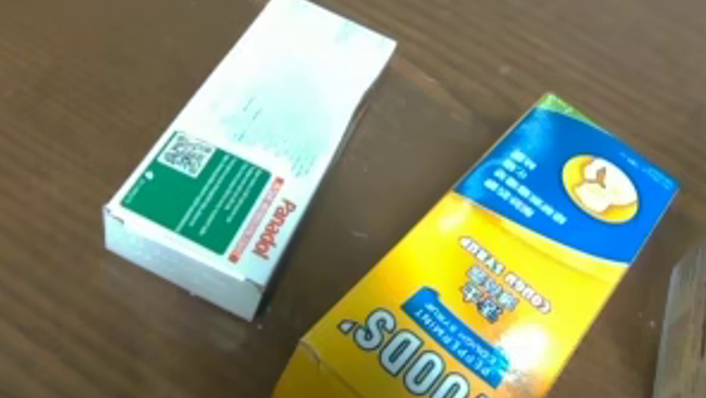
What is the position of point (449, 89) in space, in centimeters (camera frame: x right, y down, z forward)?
(4.0, -4.7, 32.6)

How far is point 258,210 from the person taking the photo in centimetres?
23.3

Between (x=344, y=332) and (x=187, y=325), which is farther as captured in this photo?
(x=187, y=325)

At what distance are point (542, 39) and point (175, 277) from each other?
216 mm

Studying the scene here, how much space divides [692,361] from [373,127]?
137 mm

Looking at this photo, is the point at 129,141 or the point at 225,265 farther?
the point at 129,141

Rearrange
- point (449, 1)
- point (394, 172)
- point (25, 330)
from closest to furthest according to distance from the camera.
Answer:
point (25, 330)
point (394, 172)
point (449, 1)

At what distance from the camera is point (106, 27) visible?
293 mm

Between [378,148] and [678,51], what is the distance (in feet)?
0.621

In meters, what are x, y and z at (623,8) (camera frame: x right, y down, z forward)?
(0.140, -0.099, 0.398)

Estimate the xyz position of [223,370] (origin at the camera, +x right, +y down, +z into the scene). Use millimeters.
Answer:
(-38, 50, 230)

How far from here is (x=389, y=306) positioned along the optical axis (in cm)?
20.8

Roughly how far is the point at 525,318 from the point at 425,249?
0.033 meters

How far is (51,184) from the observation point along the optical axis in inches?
9.76

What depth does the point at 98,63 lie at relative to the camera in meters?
0.282

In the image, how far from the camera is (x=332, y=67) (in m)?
0.275

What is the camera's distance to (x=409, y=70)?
32.5 cm

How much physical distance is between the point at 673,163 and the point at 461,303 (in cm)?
17.1

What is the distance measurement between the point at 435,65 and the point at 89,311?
17.8 cm

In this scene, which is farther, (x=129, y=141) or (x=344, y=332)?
(x=129, y=141)

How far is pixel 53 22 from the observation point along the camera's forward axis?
0.287 meters

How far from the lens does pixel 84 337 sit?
22.3 cm

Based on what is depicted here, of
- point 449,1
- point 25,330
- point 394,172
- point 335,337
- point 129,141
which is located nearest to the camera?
point 335,337
